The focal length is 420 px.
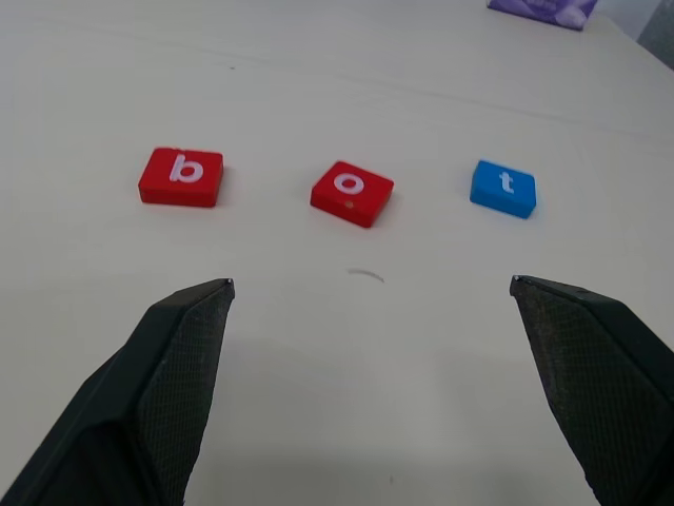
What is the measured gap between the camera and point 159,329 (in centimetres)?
7.0

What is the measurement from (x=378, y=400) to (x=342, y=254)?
65 mm

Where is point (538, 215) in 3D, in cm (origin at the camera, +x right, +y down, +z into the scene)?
(10.8, -2.0, 21.7)

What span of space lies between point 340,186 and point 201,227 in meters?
0.067

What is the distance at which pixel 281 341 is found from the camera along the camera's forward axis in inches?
5.11

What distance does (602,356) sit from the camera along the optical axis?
0.229ft

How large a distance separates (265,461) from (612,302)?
83 mm

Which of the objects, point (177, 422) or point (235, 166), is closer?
point (177, 422)

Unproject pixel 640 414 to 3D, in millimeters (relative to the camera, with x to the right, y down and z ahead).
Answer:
(46, 24, 62)

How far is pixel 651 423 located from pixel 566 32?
22.61 inches

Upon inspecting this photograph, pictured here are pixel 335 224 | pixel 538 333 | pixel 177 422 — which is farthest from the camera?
pixel 335 224

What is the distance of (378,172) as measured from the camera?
21.9 cm

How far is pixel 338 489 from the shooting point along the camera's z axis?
0.107 meters

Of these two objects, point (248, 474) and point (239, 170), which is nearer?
point (248, 474)

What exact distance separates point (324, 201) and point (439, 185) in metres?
0.068

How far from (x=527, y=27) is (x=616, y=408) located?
1.765ft

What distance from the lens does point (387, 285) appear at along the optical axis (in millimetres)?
166

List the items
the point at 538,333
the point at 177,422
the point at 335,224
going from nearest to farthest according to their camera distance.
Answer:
the point at 177,422
the point at 538,333
the point at 335,224

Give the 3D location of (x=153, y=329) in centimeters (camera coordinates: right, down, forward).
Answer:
(-3.1, 1.3, 7.0)

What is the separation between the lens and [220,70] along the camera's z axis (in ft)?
0.885

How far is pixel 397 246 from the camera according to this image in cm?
18.3

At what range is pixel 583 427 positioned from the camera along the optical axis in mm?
75
